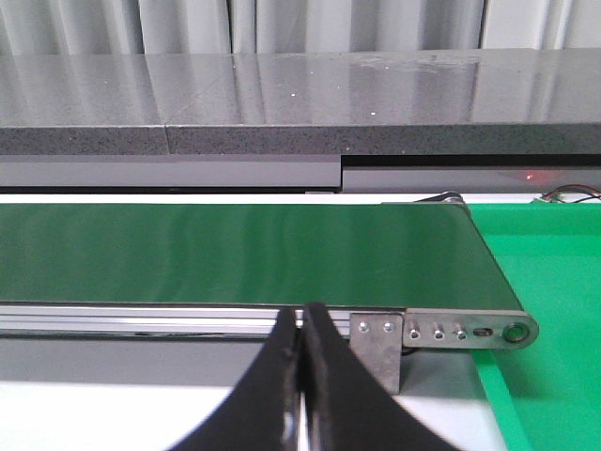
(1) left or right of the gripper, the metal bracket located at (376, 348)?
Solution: Right
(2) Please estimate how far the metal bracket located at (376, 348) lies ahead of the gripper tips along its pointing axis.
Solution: Around 0.156 m
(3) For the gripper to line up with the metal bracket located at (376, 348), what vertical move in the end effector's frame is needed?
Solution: 0.117 m down
